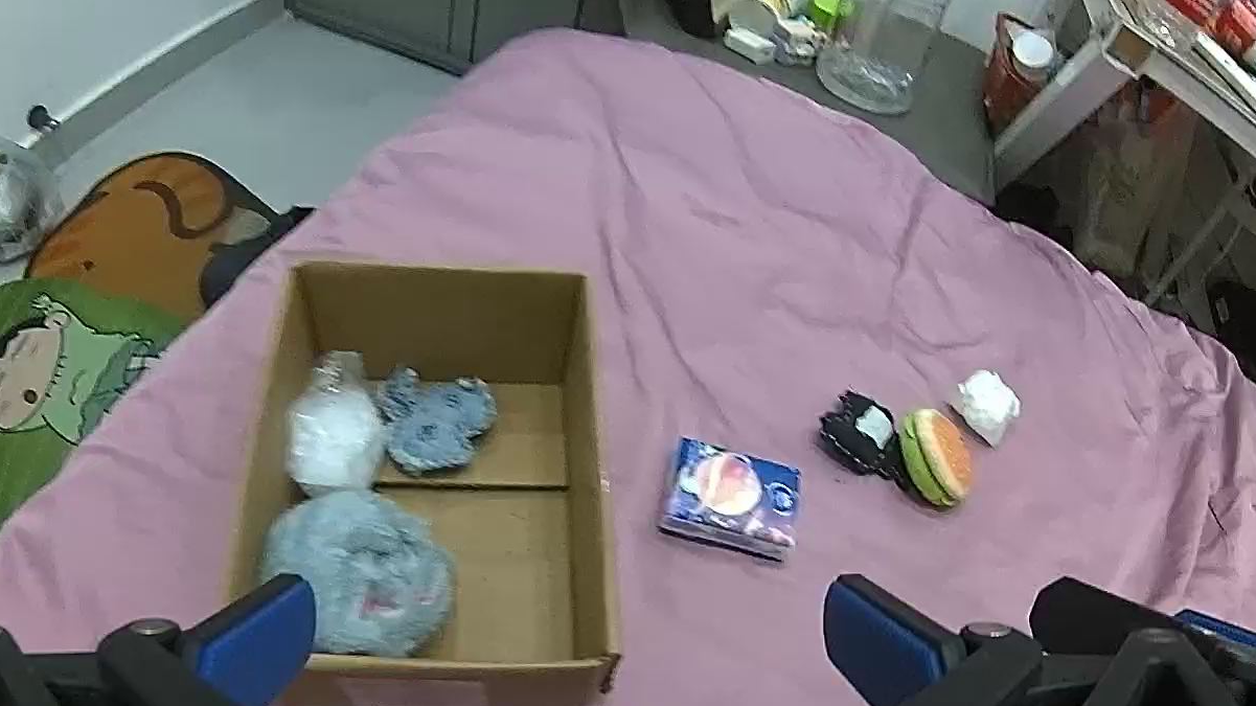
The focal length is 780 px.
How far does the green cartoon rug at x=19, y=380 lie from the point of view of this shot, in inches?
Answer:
35.4 in
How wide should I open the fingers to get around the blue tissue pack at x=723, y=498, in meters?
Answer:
0.073 m
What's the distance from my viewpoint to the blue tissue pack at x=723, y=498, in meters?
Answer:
0.411 m
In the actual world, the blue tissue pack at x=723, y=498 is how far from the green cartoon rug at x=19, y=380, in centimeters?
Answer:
99.5 cm
